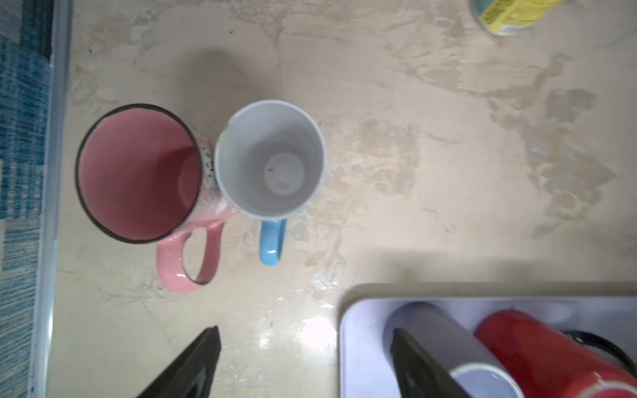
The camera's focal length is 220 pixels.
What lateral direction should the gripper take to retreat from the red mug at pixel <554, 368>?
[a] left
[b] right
a

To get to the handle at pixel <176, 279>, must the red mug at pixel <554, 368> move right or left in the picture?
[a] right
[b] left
b

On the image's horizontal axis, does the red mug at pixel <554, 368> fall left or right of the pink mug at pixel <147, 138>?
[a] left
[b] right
b

